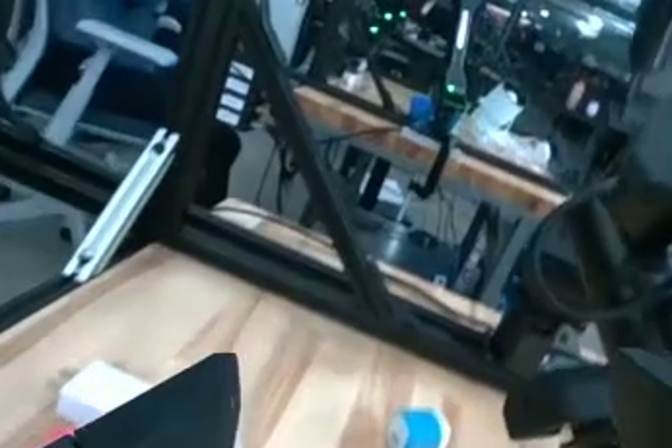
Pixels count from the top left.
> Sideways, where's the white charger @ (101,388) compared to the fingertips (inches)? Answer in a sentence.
Lining my fingers up with the white charger @ (101,388) takes a sideways move of 6.8 inches to the left.
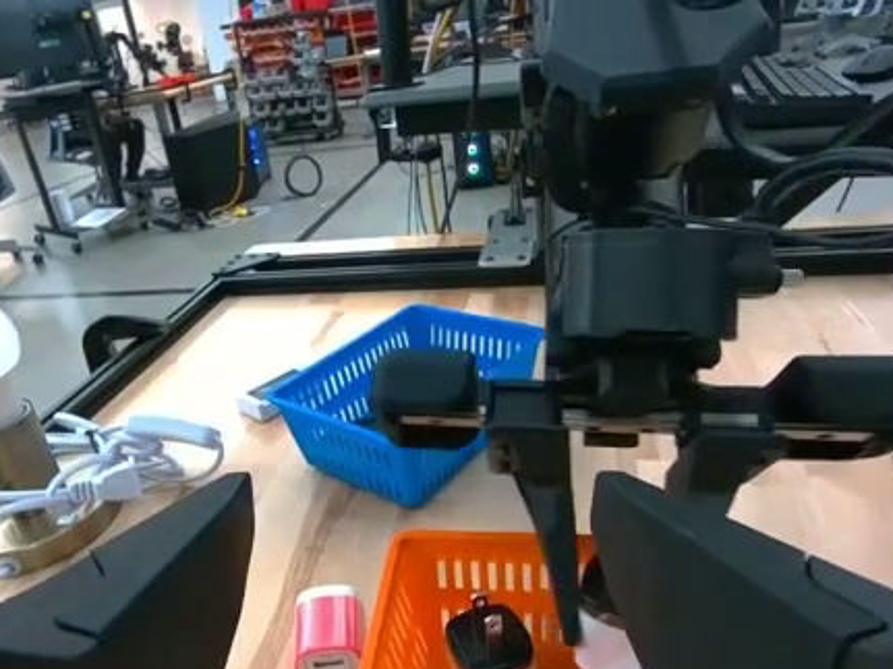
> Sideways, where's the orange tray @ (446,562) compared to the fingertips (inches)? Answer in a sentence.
Lining my fingers up with the orange tray @ (446,562) takes a sideways move of 0.9 inches to the right.
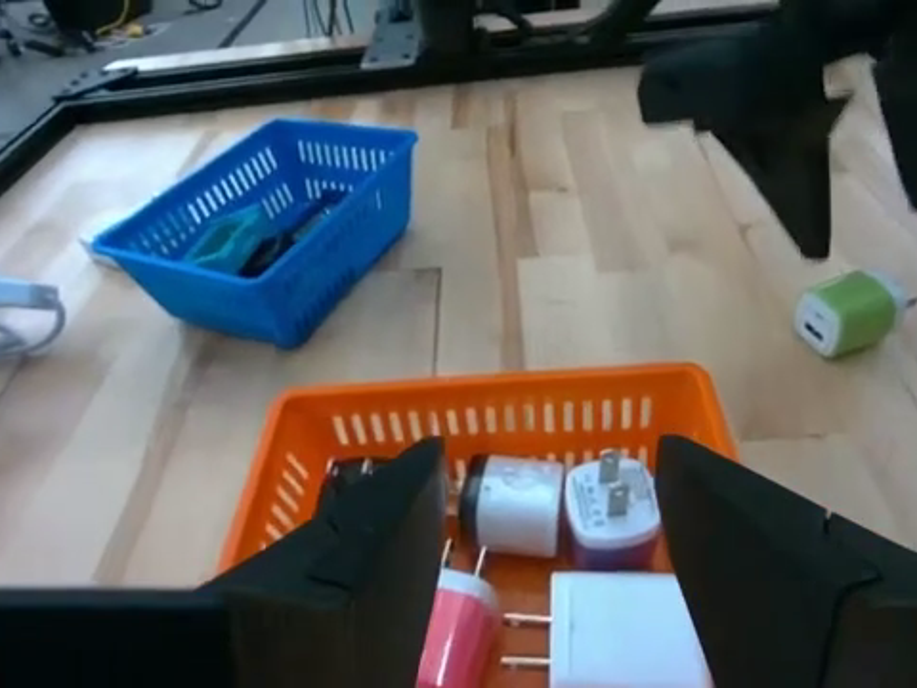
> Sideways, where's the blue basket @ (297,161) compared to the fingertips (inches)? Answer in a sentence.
Lining my fingers up with the blue basket @ (297,161) takes a sideways move of 5.7 inches to the left.
